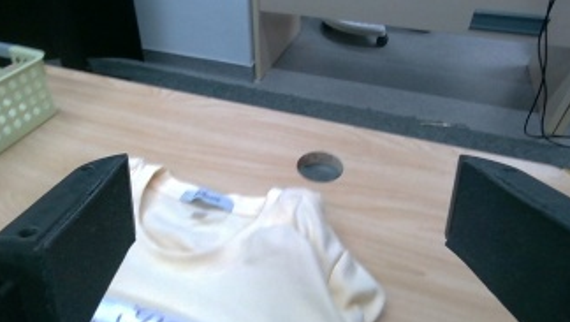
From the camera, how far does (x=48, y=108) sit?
1.547ft

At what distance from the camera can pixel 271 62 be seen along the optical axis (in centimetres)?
176.5

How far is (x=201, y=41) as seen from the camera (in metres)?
1.668

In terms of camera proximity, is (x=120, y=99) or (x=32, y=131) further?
(x=120, y=99)

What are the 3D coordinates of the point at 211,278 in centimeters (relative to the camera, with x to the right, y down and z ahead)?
(-6.0, 9.6, 31.2)

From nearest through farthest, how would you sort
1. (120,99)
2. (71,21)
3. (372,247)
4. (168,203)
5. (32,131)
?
(372,247), (168,203), (32,131), (120,99), (71,21)

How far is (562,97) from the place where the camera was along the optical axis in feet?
4.278

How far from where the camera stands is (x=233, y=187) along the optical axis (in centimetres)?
39.1

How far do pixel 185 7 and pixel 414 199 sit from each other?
149.5 cm

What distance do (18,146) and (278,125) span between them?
316mm

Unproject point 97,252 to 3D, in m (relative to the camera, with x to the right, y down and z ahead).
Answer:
(-0.037, 0.018, 0.074)

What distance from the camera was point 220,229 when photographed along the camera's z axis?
1.146 feet

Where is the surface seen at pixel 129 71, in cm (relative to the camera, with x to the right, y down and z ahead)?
(-73.7, -42.5, 174.3)

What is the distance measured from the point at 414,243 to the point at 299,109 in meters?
1.188

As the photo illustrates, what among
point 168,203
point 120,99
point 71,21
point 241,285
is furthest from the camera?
point 71,21

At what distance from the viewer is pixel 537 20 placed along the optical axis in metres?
1.204

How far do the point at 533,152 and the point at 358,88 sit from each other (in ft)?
2.146

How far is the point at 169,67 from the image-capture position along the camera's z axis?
5.816 ft

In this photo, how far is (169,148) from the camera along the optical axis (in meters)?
0.435

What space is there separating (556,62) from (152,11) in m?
1.575

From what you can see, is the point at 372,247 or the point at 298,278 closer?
the point at 298,278

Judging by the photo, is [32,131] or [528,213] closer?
[528,213]
